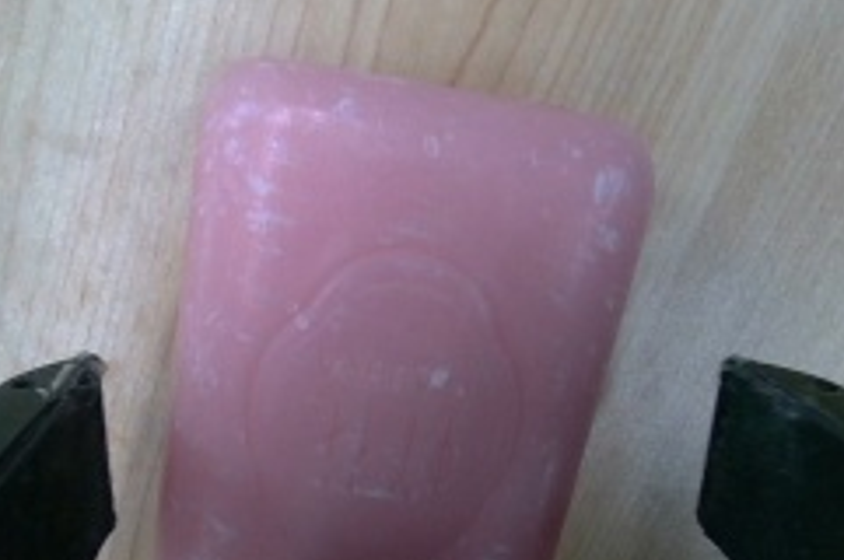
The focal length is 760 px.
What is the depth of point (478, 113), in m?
0.074
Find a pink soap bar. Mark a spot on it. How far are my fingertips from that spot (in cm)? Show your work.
Where the fingertips would meet: at (398, 432), depth: about 11.2 cm
Pink soap bar: at (418, 222), depth: about 7.7 cm
Forward = object depth - fingertip depth = 7.7 - 11.2 = -3.5 cm
Right of the fingertips: about -0.1 cm
Down from the fingertips: about -2.3 cm
Straight-line distance = sqrt(forward^2 + right^2 + down^2) = sqrt((-3.5)^2 + (-0.1)^2 + (-2.3)^2) = 4.2 cm
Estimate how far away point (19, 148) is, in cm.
11.0
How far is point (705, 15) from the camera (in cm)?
10.2
